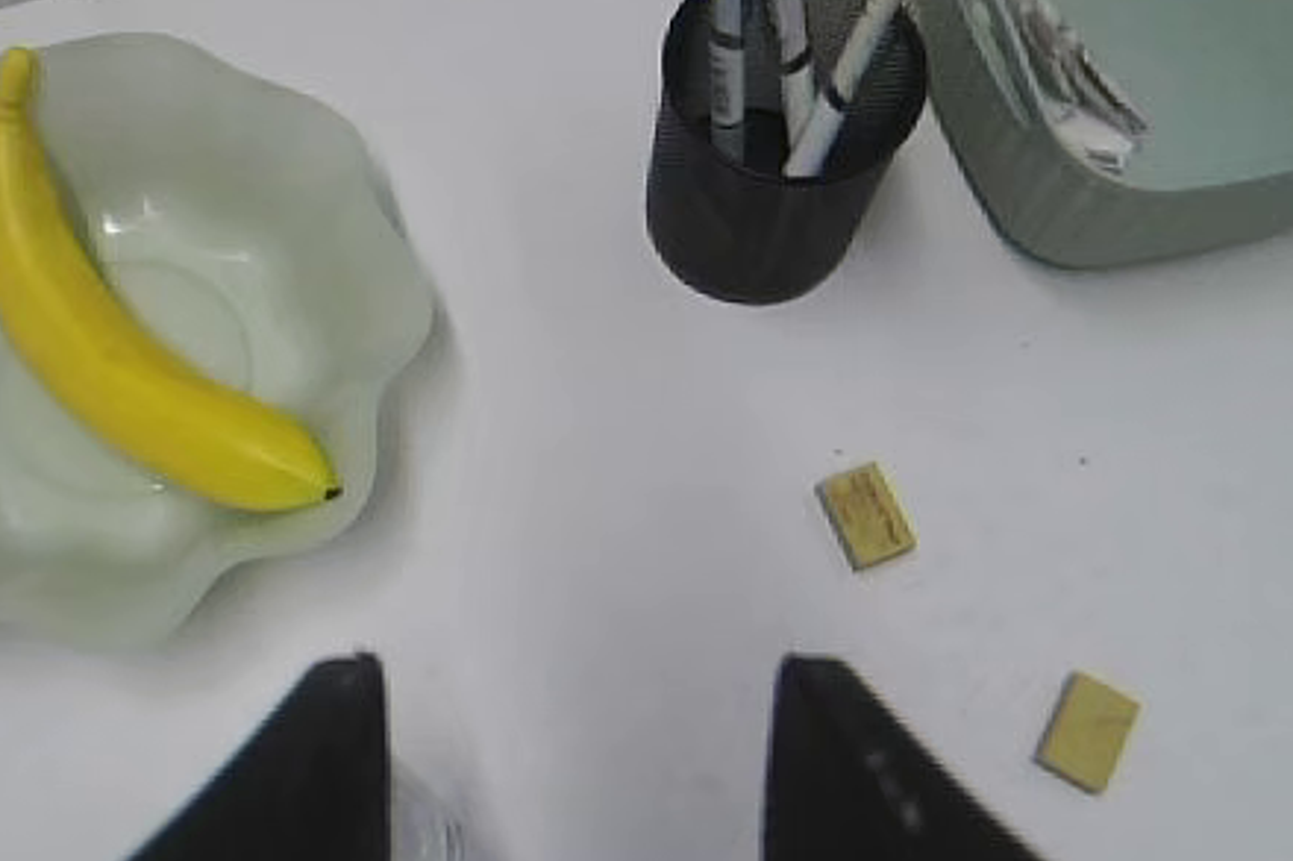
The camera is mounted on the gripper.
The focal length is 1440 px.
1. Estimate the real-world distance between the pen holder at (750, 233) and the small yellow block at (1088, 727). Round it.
19 cm
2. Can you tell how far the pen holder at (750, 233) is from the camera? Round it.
47 cm
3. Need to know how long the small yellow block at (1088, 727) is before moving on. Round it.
3 cm
